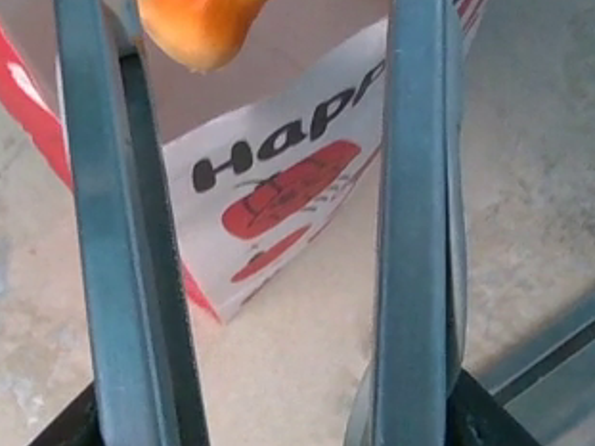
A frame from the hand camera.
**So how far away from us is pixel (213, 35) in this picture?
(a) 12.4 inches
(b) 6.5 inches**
b

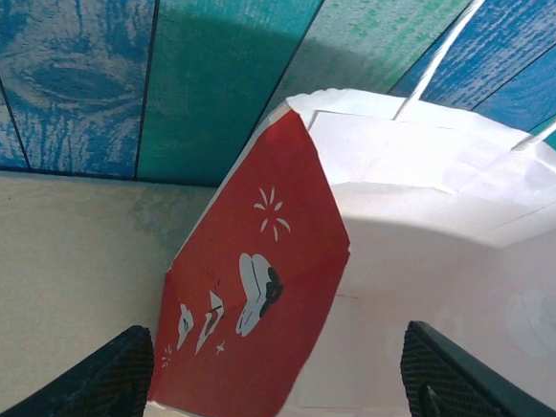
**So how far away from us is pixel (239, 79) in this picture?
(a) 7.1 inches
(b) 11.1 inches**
b

